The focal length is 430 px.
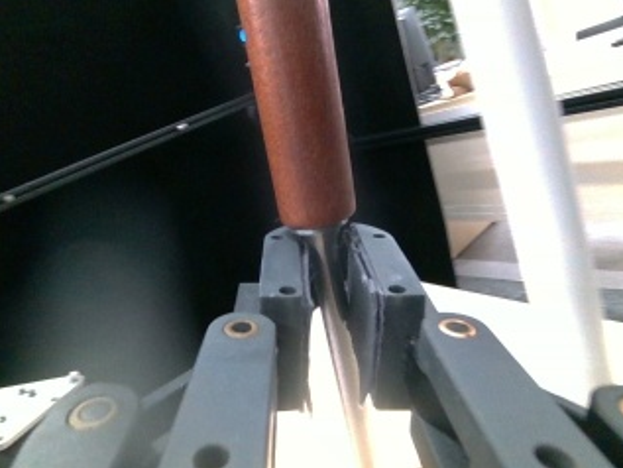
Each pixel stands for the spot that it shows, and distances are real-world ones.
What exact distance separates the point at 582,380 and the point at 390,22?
1269 millimetres

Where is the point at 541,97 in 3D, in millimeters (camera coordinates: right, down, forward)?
(59, -35, 113)

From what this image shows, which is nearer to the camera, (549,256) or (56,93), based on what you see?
(549,256)

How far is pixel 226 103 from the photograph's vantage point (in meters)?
1.416

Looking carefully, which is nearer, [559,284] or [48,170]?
[559,284]

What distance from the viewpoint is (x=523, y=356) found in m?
0.453

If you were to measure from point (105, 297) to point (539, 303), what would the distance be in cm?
128.9

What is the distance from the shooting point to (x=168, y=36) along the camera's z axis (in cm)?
129.9

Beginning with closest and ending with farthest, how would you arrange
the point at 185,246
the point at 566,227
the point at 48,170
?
the point at 566,227
the point at 48,170
the point at 185,246

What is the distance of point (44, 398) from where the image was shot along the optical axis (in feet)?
0.804

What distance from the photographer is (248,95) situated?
145.9 cm

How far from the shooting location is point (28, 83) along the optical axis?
3.544 ft

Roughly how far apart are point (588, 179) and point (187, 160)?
1261 mm

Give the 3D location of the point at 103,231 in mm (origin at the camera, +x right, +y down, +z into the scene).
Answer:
(-607, -8, 1208)

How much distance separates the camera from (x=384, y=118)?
4.542ft

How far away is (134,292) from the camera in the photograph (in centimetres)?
127.3

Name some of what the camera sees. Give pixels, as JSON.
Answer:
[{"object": "handle", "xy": [299, 107]}]

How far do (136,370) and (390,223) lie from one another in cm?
98.0
